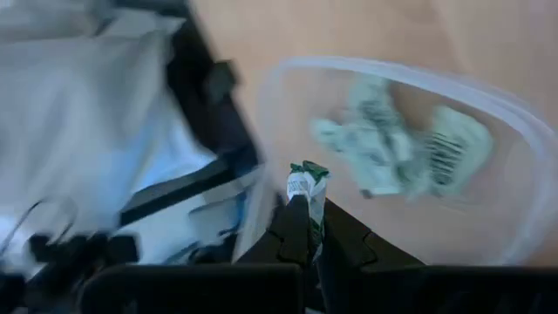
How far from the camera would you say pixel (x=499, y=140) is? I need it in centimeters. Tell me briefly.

The camera sees pixel (x=499, y=140) at a depth of 13.7cm.

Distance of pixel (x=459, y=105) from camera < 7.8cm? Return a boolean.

false

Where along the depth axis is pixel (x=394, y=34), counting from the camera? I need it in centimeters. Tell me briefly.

In this image, the depth of pixel (x=394, y=34) is roughly 15.3cm.

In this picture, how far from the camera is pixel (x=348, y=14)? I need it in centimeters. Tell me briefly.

Pixel (x=348, y=14) is at a depth of 16.7cm.

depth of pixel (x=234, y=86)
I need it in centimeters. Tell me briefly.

Relative to the camera, pixel (x=234, y=86) sits at a depth of 28.4cm.

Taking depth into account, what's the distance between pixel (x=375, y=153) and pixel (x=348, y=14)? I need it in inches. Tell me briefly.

Pixel (x=375, y=153) and pixel (x=348, y=14) are 3.4in apart.

